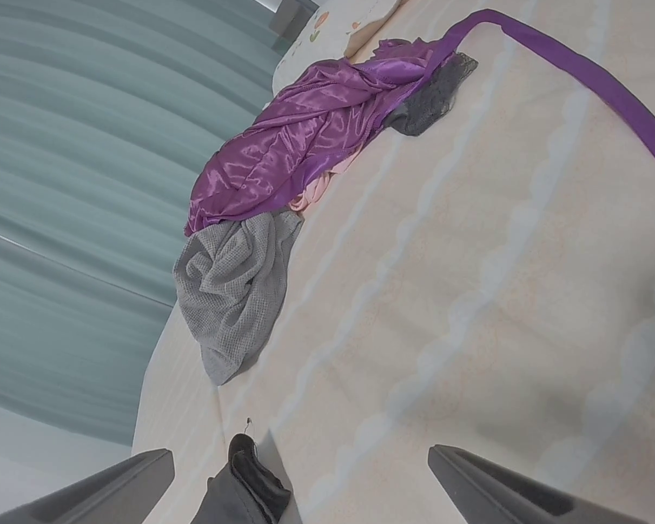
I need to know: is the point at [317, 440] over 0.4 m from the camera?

no

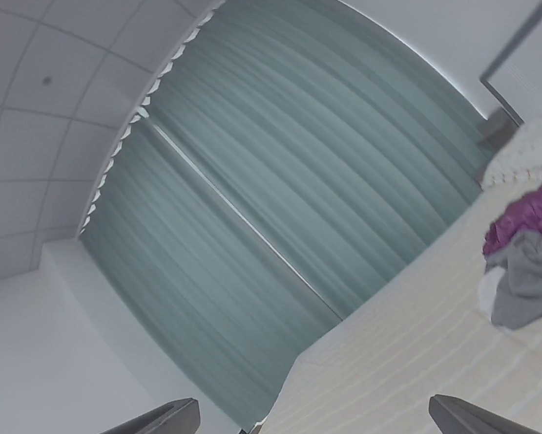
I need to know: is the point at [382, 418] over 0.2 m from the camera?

yes

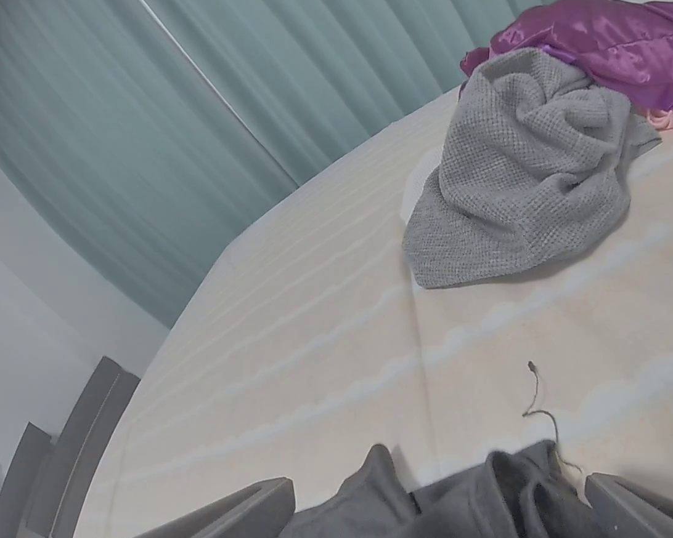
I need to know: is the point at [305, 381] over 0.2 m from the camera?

yes

